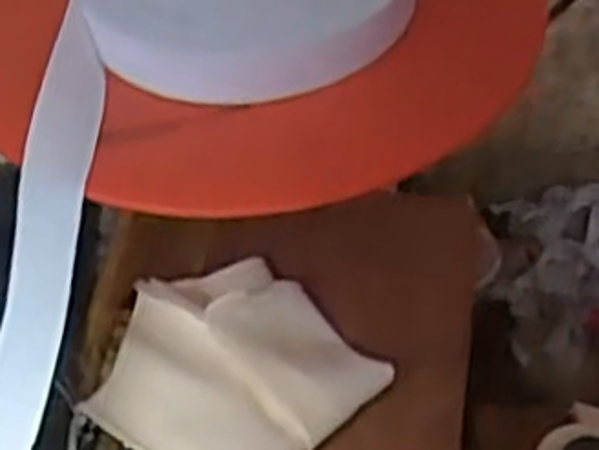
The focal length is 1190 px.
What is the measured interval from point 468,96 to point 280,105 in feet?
0.222

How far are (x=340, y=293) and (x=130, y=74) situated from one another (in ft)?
0.414

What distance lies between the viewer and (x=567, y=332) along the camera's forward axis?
119.9 cm

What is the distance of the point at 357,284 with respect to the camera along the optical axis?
49.4cm

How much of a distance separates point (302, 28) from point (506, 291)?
79.8 centimetres

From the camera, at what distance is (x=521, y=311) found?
118.5 centimetres

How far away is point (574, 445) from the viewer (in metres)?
0.649

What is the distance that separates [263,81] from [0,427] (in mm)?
154

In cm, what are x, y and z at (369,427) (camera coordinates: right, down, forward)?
(2.6, 7.5, 45.9)

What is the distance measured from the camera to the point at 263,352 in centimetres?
45.6

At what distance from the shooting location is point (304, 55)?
1.411 ft

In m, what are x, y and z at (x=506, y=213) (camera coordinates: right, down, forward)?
(0.216, -0.014, 1.270)

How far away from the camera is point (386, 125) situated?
421 mm

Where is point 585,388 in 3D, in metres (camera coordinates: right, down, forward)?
(0.254, 0.144, 1.101)

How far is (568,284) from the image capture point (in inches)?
47.13

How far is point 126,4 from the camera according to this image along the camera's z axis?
44.1cm
